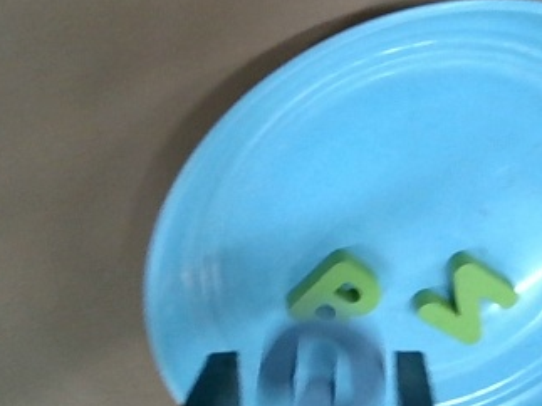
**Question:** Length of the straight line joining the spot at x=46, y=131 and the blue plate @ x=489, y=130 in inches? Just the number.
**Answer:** 5.5

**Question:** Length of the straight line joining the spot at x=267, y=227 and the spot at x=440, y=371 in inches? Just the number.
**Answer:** 3.9

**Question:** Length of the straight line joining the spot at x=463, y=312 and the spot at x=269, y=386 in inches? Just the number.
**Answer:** 2.9

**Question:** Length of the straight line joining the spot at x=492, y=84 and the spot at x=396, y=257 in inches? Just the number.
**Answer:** 2.8

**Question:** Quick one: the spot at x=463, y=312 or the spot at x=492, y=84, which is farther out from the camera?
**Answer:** spot at x=463, y=312

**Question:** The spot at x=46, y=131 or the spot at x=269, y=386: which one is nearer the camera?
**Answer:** spot at x=46, y=131

